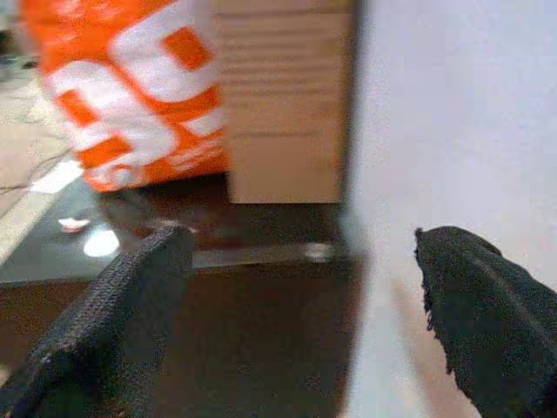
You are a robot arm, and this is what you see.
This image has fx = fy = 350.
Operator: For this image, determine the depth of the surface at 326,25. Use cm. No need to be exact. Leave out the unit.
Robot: 42
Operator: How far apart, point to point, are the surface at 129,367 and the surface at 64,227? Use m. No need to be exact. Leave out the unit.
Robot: 0.60
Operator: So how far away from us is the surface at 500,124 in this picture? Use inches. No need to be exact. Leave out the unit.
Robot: 8
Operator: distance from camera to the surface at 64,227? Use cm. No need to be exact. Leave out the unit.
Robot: 57
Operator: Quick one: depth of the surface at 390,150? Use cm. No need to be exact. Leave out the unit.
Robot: 38
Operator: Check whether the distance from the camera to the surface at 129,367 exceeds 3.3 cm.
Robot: Yes.
